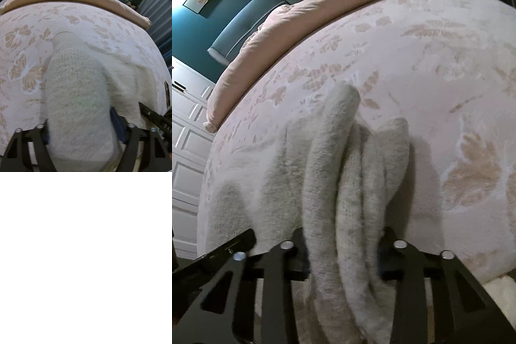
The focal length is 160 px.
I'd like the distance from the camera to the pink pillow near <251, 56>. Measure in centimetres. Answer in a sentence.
Seen from the camera, the pink pillow near <251, 56> lies at a depth of 55.1 cm.

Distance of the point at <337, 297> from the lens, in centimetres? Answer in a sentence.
From the look of it, the point at <337, 297> is 7.4 cm from the camera.

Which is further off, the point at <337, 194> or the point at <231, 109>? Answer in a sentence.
Given the point at <337, 194> and the point at <231, 109>, the farther one from the lens is the point at <231, 109>.

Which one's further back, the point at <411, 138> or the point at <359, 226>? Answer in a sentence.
Of the point at <411, 138> and the point at <359, 226>, the camera is farther from the point at <411, 138>.

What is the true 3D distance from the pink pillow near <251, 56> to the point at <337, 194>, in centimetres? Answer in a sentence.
From the pink pillow near <251, 56> to the point at <337, 194> it is 87.0 cm.

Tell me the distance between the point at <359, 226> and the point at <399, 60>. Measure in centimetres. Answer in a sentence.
The point at <399, 60> lies at a distance from the point at <359, 226> of about 24.1 cm.

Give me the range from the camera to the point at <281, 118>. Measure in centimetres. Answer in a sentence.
The depth at the point at <281, 118> is 30.9 cm.

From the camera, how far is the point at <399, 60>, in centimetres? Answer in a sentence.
The point at <399, 60> is at a depth of 19.6 cm.

